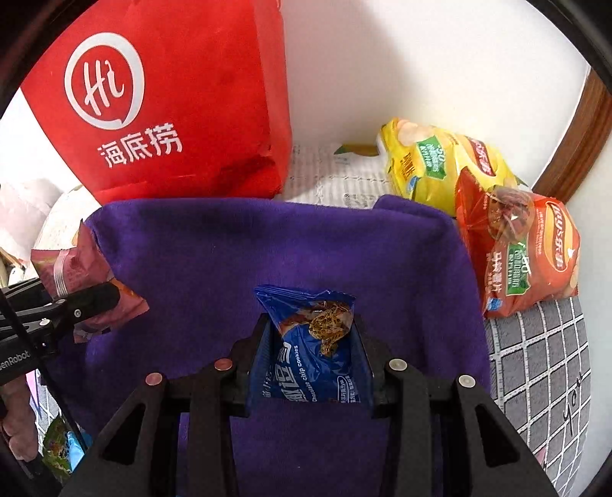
Q: Say whether pixel 240,281 is located less than 11 cm from the camera that shot this.
A: no
Q: How far away does pixel 458,175 sit from the point where this was shot in centimetres? Digits only.
A: 16.7
Q: How far back from the lens is pixel 299,444 in centimetres? Digits only.
A: 11.3
Q: please estimate depth for pixel 127,174
Give it in centimetres. Digits only.
A: 15.3
Q: Check whether the distance from the camera to pixel 368,202 exceeds 10 cm.
A: yes
Q: Give the depth of pixel 441,141 relative to the camera. Give it in centimetres. Digits only.
A: 17.4
Q: How far off is pixel 368,202 from pixel 441,141 in centimetres? Digits only.
A: 9.6
Q: Pixel 458,175 and pixel 240,281: distance in centimetres? Digits only.
A: 20.1
